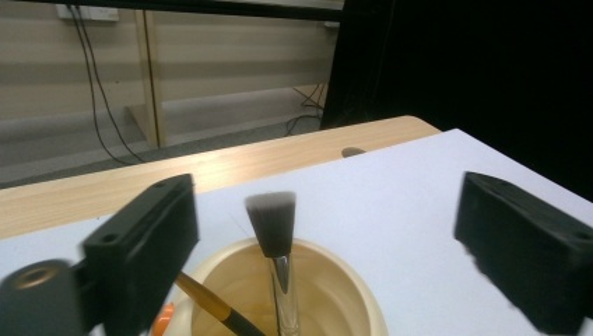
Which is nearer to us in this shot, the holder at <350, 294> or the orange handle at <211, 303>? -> the orange handle
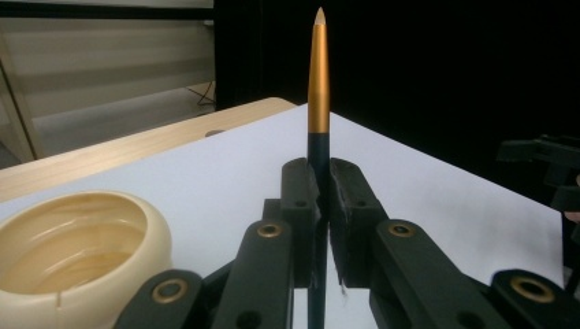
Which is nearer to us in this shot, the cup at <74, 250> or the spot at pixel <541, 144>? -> the cup at <74, 250>
